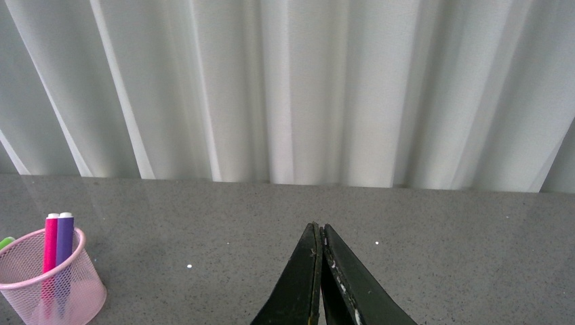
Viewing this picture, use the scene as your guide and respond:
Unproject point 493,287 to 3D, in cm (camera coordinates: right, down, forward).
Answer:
(24.6, 19.0, 40.6)

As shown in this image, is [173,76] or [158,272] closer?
[158,272]

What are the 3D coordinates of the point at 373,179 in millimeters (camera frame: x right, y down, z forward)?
(166, 32, 675)

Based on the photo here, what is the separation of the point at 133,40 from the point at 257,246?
0.463 m

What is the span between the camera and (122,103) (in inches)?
23.67

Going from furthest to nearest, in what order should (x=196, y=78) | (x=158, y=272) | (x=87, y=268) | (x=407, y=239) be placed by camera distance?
(x=196, y=78) > (x=407, y=239) > (x=158, y=272) > (x=87, y=268)

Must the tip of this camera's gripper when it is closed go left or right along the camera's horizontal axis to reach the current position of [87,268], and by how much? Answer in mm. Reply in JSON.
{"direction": "left", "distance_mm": 220}

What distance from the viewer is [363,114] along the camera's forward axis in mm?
601

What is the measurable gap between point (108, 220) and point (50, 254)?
0.234 metres

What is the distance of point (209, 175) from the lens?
732 mm

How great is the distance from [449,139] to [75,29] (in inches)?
26.90

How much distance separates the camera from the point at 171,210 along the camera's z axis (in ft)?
1.943

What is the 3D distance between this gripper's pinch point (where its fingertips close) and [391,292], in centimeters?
36.4

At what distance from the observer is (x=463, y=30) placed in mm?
517

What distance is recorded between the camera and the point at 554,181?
0.651 m

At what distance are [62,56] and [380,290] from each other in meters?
0.702

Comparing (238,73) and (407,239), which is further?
(238,73)

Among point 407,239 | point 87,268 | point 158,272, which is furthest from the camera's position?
point 407,239

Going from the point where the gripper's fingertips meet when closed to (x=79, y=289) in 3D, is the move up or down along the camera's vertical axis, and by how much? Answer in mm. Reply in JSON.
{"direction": "down", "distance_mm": 145}

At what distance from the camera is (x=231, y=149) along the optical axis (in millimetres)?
664

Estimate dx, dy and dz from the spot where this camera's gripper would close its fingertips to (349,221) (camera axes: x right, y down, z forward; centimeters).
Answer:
(9.1, 9.2, 45.1)

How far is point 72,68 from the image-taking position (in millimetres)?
596

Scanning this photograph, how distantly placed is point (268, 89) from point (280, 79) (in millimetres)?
35

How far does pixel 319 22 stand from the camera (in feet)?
1.703

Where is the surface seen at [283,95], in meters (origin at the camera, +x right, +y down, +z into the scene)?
(-0.006, -0.153, 0.579)

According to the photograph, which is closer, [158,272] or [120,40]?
[158,272]

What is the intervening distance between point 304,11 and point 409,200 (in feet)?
1.438
